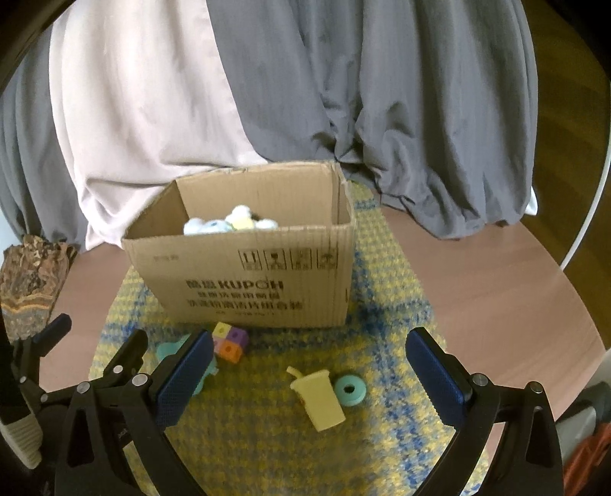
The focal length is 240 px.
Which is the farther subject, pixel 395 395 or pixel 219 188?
pixel 219 188

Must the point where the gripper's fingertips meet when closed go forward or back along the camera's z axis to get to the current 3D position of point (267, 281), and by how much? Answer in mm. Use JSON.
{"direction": "forward", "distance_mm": 85}

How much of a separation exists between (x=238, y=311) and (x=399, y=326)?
0.638 ft

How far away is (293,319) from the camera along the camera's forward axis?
0.861 feet

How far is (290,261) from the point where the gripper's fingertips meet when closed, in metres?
0.077

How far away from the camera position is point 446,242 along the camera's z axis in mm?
388

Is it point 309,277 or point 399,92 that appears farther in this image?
point 399,92

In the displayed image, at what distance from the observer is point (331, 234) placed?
17.4cm

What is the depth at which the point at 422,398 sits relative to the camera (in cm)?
20.1

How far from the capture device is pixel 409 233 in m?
0.413

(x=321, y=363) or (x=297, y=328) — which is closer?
(x=321, y=363)

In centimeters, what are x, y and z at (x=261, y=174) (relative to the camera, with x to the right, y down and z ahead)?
(-6.1, -11.4, 28.9)

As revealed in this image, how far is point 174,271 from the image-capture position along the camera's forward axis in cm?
20.9

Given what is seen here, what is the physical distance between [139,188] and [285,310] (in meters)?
0.448

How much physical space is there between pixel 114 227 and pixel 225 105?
1.179 ft

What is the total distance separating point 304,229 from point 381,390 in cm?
18.5

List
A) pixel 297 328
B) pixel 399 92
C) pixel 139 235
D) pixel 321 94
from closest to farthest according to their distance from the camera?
pixel 139 235, pixel 297 328, pixel 399 92, pixel 321 94

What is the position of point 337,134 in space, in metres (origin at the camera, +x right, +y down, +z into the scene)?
(0.060, -0.262, 0.431)

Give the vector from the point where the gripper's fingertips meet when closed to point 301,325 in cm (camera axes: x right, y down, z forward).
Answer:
(-0.9, 3.9, 14.3)

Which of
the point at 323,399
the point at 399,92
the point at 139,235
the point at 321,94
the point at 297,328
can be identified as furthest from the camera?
the point at 321,94

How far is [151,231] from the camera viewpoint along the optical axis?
241 mm

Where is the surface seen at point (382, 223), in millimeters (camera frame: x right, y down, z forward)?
(142, -74, 428)

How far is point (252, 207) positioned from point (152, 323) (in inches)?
9.18

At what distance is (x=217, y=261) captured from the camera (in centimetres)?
19.8

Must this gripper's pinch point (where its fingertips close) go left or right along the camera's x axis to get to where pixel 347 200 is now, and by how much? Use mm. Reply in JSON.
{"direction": "right", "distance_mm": 34}

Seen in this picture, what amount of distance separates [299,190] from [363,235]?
0.157 meters

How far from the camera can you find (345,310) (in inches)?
9.82
